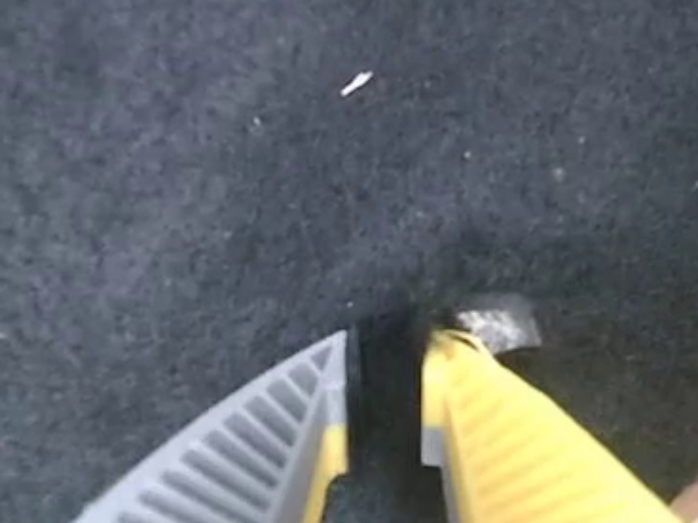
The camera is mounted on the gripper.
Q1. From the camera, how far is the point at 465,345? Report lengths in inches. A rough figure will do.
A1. roughly 5 in

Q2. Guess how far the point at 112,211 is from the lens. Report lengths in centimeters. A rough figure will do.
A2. roughly 12 cm

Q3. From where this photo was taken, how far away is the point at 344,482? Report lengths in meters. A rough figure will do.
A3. roughly 0.13 m

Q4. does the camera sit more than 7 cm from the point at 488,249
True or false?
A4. true

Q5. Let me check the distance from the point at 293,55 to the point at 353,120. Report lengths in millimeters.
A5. roughly 12 mm

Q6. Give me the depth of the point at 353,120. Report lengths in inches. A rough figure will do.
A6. roughly 5 in

